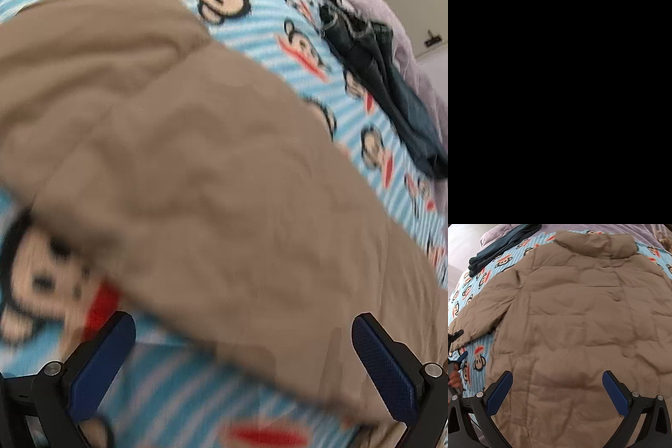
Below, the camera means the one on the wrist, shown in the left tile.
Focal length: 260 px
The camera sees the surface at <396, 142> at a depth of 239 mm.
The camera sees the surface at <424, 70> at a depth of 1243 mm.
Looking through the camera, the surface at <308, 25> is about 189 mm away.
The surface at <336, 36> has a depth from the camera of 245 mm.
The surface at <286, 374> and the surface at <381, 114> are 277 mm apart.
